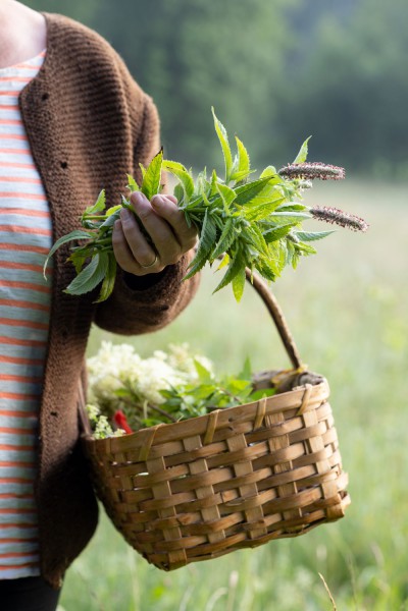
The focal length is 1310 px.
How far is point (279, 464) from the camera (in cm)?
149.4
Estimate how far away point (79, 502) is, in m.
1.68
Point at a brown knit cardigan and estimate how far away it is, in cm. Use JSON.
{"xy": [72, 173], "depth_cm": 161.7}
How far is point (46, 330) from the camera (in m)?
1.59
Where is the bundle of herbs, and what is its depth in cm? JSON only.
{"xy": [218, 217], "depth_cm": 135.2}
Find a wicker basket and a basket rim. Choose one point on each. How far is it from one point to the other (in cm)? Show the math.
Wicker basket: at (226, 471), depth ≈ 147.6 cm
Basket rim: at (203, 421), depth ≈ 145.5 cm
Difference across the image ≈ 6.5 cm
Depth difference = 147.6 - 145.5 = 2.1 cm
Distance = √(difference across the image² + depth difference²) = √(6.5² + 2.1²) = 6.8 cm
